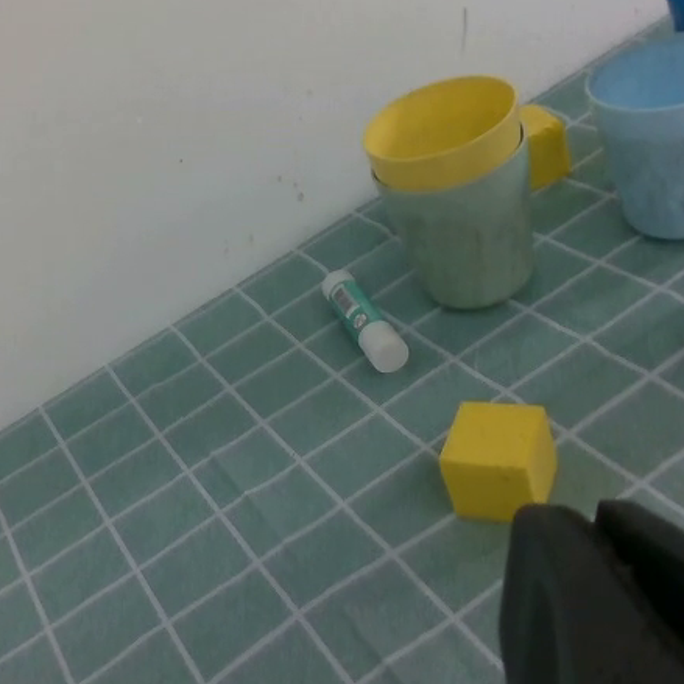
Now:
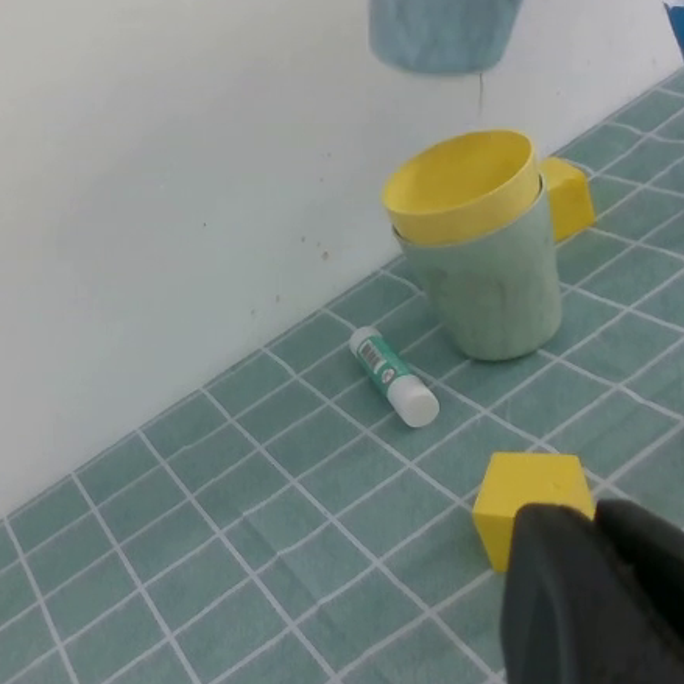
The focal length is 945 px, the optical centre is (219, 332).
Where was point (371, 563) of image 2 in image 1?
[337, 504]
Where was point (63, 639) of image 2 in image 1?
[29, 570]
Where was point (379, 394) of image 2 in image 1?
[350, 338]
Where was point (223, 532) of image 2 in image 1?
[191, 470]
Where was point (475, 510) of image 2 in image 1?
[442, 457]
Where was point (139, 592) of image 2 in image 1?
[106, 527]
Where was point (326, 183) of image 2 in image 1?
[305, 122]
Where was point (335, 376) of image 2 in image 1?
[307, 318]
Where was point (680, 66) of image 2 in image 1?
[663, 14]
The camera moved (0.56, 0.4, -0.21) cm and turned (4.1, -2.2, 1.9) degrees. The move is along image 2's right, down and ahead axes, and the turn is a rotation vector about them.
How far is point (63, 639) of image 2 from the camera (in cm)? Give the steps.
Match in image 1: (29, 570)
Lens distortion: small
Without the rotation = (29, 570) rotated by (-4.1, 2.2, -1.9) degrees = (72, 647)
Parallax in x = 72 - 63 = 9 px, too small to triangulate
Estimated depth: about 49.3 cm
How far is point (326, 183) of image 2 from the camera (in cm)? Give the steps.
Match in image 1: (305, 122)
Lens distortion: small
Without the rotation = (305, 122) rotated by (-4.1, 2.2, -1.9) degrees = (335, 188)
Parallax in x = 335 - 326 = 9 px, too small to triangulate
Estimated depth: about 62.2 cm
